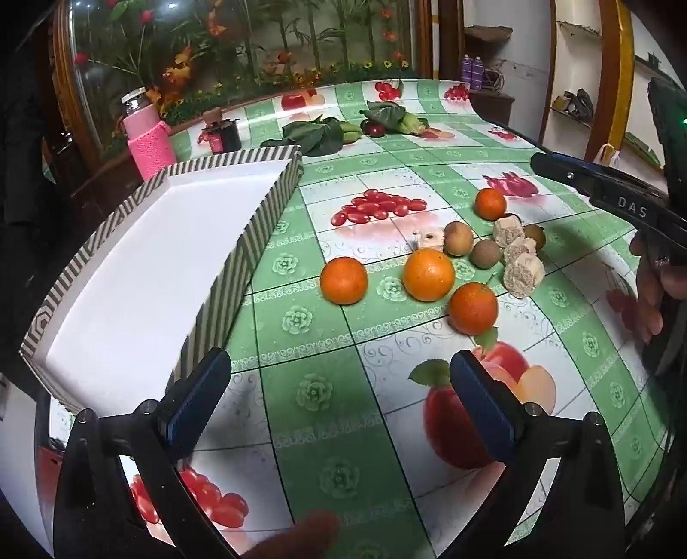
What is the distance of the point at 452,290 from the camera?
174mm

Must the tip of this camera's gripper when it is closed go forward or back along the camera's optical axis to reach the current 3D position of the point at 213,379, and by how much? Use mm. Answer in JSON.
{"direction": "back", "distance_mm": 43}

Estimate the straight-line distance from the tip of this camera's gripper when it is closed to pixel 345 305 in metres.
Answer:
0.046

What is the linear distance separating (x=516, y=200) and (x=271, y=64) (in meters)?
1.248

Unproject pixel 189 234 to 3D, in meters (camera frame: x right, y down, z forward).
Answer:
(-0.157, -0.048, 0.239)

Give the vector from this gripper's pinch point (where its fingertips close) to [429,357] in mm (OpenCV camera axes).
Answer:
(51, 9, 11)

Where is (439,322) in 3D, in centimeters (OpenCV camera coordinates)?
(6.3, 2.6, 15.8)

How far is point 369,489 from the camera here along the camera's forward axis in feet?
0.317

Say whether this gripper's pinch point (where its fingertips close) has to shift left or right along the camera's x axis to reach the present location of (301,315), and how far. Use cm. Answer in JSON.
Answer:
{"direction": "left", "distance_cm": 2.5}

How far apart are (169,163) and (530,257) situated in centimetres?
54.8

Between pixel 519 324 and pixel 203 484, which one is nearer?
pixel 203 484

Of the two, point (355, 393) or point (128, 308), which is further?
point (128, 308)

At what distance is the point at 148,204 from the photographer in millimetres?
295

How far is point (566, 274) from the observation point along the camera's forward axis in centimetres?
17.3

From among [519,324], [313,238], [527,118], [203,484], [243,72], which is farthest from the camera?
[527,118]

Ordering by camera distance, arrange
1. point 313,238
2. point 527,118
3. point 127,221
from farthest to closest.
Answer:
point 527,118 > point 127,221 > point 313,238

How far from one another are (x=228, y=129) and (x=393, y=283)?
40.5cm

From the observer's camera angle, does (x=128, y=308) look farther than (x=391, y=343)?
Yes

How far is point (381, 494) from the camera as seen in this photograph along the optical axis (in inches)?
3.71

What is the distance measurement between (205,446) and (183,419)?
0.074m

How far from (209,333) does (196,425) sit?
0.236 feet

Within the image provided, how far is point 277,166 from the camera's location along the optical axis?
30.6 cm

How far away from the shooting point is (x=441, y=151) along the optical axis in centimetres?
34.6

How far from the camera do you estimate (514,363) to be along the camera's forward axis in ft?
0.430

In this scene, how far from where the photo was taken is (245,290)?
0.615 ft

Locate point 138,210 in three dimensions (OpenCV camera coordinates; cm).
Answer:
(-28.1, -9.8, 27.7)

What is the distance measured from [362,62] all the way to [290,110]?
3.184ft
